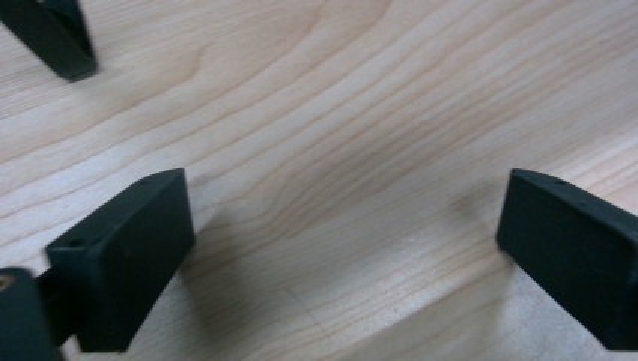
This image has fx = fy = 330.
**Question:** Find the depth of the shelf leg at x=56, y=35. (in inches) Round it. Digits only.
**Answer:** 4

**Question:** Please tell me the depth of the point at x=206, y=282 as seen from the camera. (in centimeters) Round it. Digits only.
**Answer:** 10

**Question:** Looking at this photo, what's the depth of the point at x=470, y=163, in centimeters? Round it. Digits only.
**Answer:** 12

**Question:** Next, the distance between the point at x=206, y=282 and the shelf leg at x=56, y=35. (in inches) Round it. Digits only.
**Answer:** 4

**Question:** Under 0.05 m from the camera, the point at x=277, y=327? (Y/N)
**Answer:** N

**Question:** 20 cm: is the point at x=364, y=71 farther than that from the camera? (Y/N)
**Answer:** N

